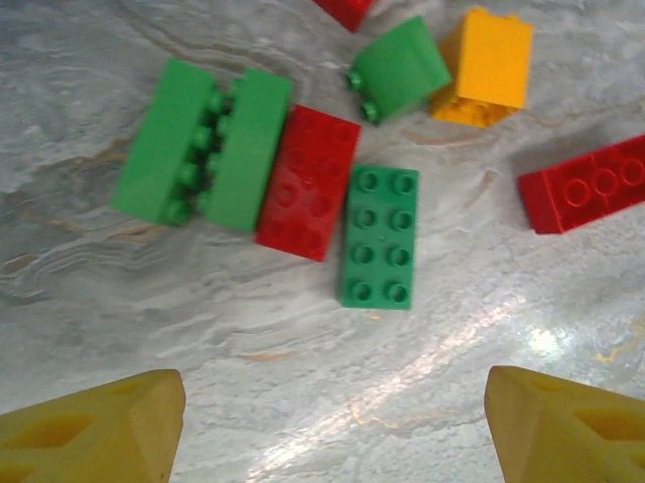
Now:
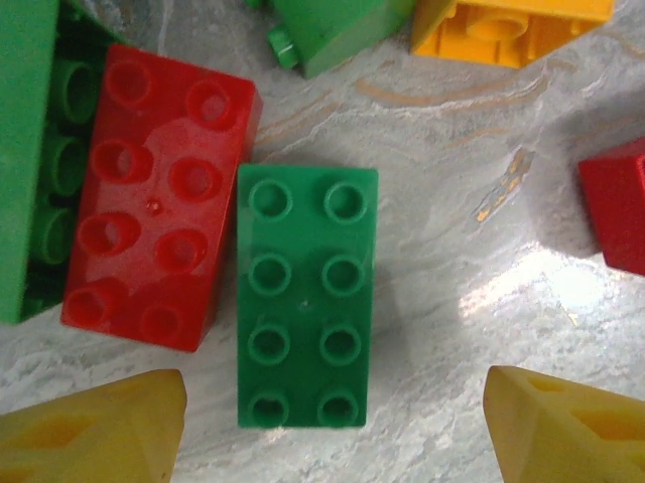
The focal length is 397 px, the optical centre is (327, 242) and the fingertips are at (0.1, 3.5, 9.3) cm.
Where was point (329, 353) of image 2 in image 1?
[396, 261]
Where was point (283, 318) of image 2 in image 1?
[372, 243]
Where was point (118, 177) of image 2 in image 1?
[294, 167]
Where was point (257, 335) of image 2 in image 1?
[360, 249]
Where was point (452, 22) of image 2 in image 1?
[453, 104]
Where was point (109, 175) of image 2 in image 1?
[291, 165]
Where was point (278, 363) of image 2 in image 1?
[370, 265]
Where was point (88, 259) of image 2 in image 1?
[273, 208]
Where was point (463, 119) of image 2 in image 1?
[457, 152]
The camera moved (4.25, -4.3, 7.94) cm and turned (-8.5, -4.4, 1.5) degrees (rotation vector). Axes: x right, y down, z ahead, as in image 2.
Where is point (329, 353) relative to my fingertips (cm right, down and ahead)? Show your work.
Same point in image 1: (396, 261)
Lens distortion: small
Corrected for the turn = (396, 261) rotated by (8.5, 4.4, -1.5) degrees = (428, 199)
Parallax in y = 199 - 353 = -154 px
Pixels from centre = 199 - 242 = -43 px
Depth = (focal length * move down - pixels from centre * move ahead) / parallax = (397 * (-4.3) - (-43) * 7.94) / (-154) = (-1707.1 - (-341.42)) / (-154) = -1365.68 / (-154) = 8.9 cm
Right of the camera = (x - centre x) * depth / focal length = (329 - 327) * 8.9 / 397 = 0.0 cm
Down from the camera = (y - centre y) * depth / focal length = (353 - 242) * 8.9 / 397 = 2.5 cm
Offset = (right, down, depth) - fingertips = (0.0, 2.5, 8.9) - (0.1, 3.5, 9.3) = (-0.1, -1.0, -0.4) cm
Between the fingers? maybe
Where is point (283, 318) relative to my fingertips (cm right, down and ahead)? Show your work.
Same point in image 1: (372, 243)
Lens distortion: small
Corrected for the turn = (372, 243) rotated by (8.5, 4.4, -1.5) degrees = (403, 182)
Parallax in y = 182 - 318 = -136 px
Pixels from centre = 182 - 242 = -60 px
Depth = (focal length * move down - pixels from centre * move ahead) / parallax = (397 * (-4.3) - (-60) * 7.94) / (-136) = (-1707.1 - (-476.4)) / (-136) = -1230.7 / (-136) = 9.0 cm
Right of the camera = (x - centre x) * depth / focal length = (283 - 327) * 9.0 / 397 = -1.0 cm
Down from the camera = (y - centre y) * depth / focal length = (318 - 242) * 9.0 / 397 = 1.7 cm
Offset = (right, down, depth) - fingertips = (-1.0, 1.7, 9.0) - (0.1, 3.5, 9.3) = (-1.1, -1.8, -0.3) cm
Between the fingers? maybe
